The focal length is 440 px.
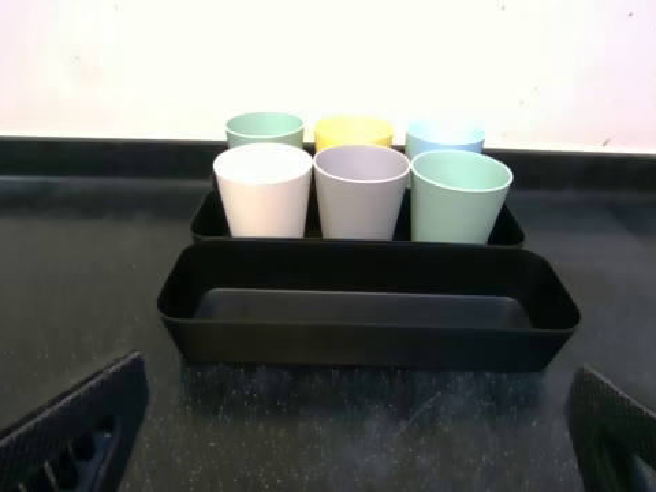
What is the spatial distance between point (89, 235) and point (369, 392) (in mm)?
311

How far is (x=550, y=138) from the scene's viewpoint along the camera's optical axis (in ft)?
1.674

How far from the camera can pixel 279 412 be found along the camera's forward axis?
0.851 ft

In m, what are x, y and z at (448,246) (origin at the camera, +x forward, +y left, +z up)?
(0.321, -0.088, -0.001)

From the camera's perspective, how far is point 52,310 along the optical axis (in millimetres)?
334

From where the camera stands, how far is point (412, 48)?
1.520 feet

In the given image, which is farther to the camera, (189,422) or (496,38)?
(496,38)

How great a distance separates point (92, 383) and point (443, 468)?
20.2 cm

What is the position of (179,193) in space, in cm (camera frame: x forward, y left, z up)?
(49.8, 16.5, 5.9)

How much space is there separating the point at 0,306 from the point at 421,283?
32.1 cm

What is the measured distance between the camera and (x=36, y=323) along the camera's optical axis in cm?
32.2

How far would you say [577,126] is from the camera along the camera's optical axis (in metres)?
0.501

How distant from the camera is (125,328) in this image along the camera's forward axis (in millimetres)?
318

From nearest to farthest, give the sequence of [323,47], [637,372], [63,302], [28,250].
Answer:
1. [637,372]
2. [63,302]
3. [28,250]
4. [323,47]

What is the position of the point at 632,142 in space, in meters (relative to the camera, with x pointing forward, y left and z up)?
(0.508, -0.355, 0.120)

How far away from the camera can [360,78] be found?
481mm

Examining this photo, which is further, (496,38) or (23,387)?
(496,38)

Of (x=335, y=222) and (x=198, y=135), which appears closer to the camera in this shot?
(x=335, y=222)

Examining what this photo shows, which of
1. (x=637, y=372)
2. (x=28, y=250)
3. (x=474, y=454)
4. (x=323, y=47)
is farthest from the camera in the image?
(x=323, y=47)

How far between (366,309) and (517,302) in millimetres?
116

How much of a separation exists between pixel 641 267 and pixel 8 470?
0.463m

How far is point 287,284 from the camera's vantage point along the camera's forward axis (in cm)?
34.3

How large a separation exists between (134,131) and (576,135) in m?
0.514
